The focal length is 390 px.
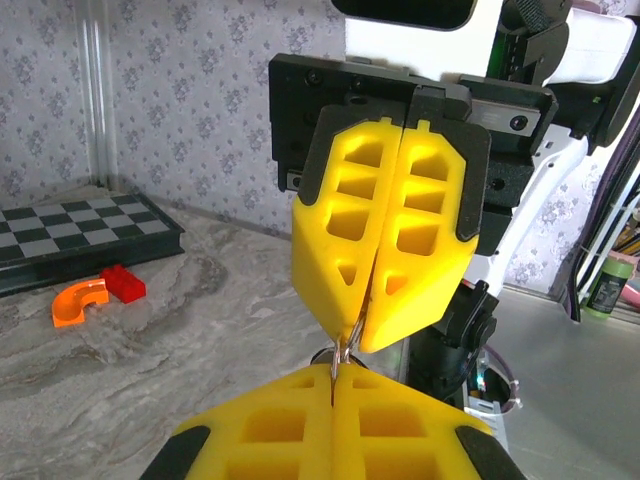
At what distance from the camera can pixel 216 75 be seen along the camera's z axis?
76.2 centimetres

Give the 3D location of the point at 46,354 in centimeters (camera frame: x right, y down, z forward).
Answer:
(-31.0, 12.6, 43.2)

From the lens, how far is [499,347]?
23.12 inches

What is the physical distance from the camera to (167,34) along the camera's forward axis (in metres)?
0.75

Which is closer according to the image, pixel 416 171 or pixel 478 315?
pixel 416 171

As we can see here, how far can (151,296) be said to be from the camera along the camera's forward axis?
0.55 m

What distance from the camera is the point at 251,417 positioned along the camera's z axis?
0.230 feet

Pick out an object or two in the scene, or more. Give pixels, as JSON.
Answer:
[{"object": "keyring", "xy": [342, 352]}]

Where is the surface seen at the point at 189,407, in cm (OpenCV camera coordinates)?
(-14.1, 17.3, 40.6)

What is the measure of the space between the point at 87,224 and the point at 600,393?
79.7cm

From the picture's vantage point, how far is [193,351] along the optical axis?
0.48 metres

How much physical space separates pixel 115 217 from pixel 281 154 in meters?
0.59

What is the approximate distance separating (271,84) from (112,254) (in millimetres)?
537

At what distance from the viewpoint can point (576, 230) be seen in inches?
27.71

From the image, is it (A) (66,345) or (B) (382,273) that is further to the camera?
(A) (66,345)

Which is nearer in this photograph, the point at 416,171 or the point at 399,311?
the point at 399,311

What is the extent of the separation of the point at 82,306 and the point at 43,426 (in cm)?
17.2

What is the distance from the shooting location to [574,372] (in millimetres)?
565
